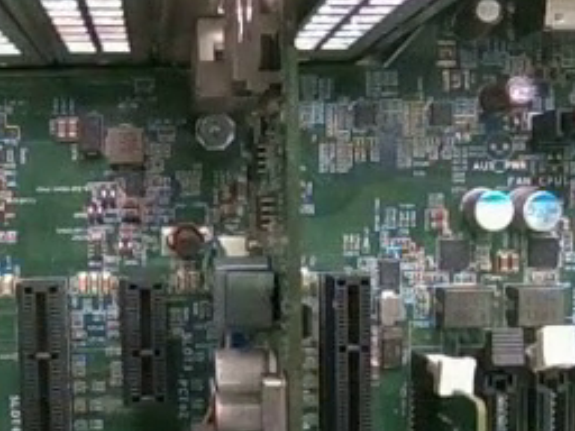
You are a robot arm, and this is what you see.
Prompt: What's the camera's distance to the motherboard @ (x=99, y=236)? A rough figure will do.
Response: 7 inches

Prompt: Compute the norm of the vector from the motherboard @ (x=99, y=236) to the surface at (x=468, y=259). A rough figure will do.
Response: 3 inches

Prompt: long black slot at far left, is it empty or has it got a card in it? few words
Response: Empty, no card in it

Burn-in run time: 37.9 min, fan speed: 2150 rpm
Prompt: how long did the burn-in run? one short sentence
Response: The burn-in ran for 37.9 min.

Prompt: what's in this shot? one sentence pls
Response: A close view of green circuit board with black expansion slots, small chips, capacitors and connectors, with metal vents along the top.

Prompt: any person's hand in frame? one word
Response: No

